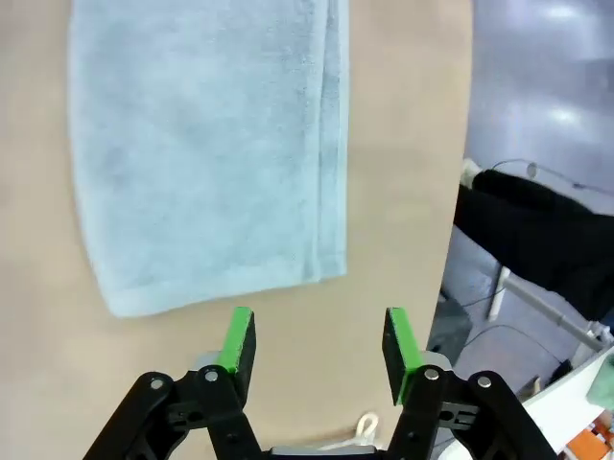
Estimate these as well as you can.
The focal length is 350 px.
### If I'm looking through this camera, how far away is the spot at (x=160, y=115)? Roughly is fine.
19 cm

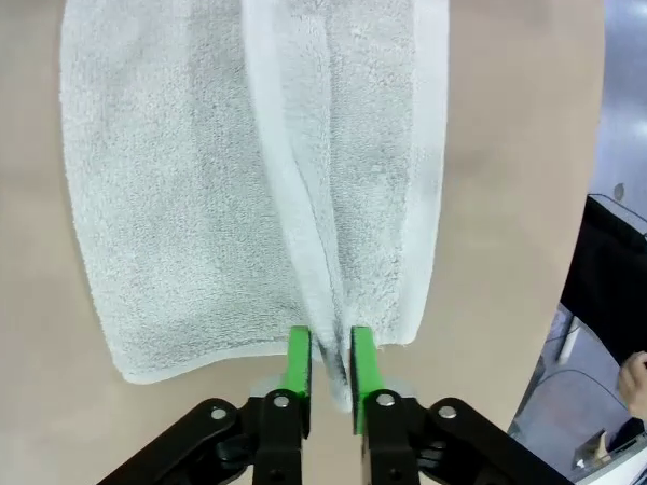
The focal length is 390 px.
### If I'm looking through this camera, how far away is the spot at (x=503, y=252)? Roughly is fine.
22 cm

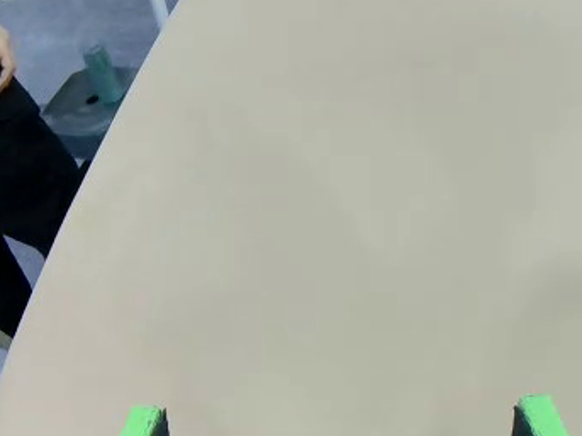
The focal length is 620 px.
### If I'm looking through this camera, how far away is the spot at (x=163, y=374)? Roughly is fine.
49 cm

